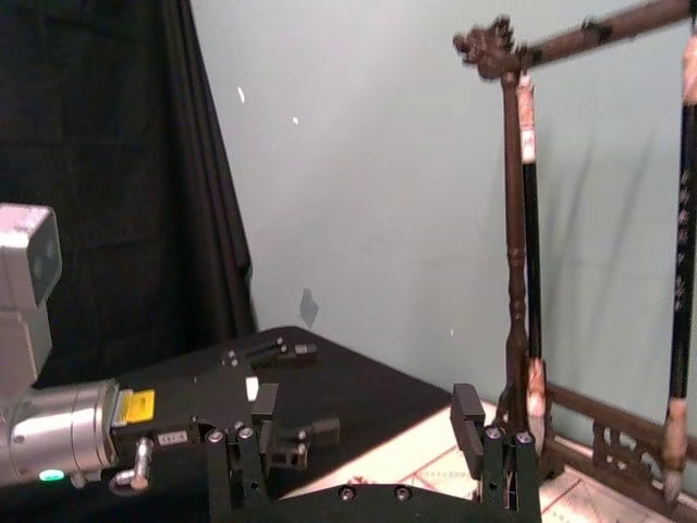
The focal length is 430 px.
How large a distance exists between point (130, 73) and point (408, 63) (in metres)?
0.62

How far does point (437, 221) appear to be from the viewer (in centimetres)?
51.3

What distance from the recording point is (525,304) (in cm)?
31.9

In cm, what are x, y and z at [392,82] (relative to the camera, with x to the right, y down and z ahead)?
(5.7, -21.9, 52.1)

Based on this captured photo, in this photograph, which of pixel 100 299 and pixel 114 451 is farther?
pixel 100 299

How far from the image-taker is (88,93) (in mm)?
788

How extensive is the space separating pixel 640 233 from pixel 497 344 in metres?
0.19

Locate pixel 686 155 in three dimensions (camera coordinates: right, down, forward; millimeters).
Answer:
(164, -51, 205)

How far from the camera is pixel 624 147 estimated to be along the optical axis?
33.2 cm

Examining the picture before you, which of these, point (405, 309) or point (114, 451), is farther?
point (405, 309)

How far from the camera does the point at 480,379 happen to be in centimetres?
50.2

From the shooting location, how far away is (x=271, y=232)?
0.86 m

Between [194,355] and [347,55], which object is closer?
[347,55]

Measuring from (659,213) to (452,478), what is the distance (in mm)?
277

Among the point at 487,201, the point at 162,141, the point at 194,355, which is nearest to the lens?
the point at 487,201

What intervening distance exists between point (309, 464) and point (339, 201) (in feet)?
1.24

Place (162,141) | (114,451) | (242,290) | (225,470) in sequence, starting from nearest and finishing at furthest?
(225,470), (114,451), (162,141), (242,290)

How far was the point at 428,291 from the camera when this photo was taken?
0.55m

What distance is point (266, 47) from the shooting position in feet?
2.39

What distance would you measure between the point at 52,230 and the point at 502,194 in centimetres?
38.2

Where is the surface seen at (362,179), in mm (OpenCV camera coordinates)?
(23, -116, 604)

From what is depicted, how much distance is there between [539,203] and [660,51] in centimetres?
14.2

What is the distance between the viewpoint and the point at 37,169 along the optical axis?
0.74m
